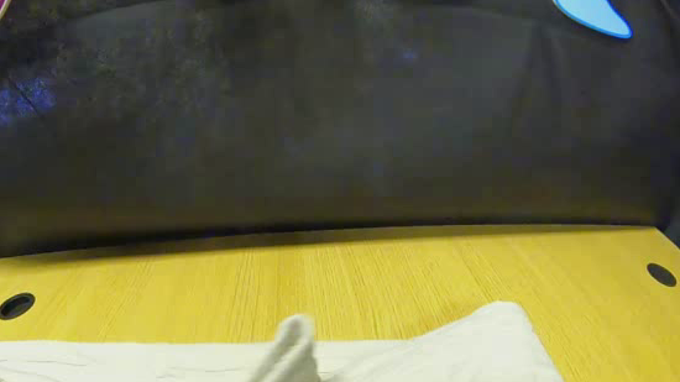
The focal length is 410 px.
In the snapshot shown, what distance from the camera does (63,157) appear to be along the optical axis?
0.367 meters

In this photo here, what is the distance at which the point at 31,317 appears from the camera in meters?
0.312

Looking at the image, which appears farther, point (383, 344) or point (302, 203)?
point (302, 203)

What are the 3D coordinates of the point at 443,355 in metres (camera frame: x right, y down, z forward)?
(0.072, 0.111, 0.231)

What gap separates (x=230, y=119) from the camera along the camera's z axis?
39.7 centimetres

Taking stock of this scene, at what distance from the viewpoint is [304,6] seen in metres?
0.360

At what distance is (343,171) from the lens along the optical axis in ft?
1.454

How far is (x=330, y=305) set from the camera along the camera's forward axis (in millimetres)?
365

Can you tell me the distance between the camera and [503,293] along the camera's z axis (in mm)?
392

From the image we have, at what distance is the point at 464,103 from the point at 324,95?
0.155 metres

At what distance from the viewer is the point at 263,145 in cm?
41.6

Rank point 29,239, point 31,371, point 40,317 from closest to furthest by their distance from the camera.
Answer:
point 31,371, point 40,317, point 29,239

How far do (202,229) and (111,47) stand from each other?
0.863 ft

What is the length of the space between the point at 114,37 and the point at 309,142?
236 millimetres

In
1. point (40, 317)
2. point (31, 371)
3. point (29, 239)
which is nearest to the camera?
point (31, 371)

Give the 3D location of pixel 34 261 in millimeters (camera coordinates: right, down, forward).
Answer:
(-421, 90, 427)

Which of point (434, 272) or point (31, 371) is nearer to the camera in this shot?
point (31, 371)

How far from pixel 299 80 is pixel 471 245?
294 millimetres

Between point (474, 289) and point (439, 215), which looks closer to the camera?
point (474, 289)

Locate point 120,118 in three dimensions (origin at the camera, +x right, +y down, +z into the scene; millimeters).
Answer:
(-217, -99, 368)

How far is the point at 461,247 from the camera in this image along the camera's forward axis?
18.88 inches

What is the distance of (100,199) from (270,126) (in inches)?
8.58

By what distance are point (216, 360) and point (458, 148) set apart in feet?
1.167
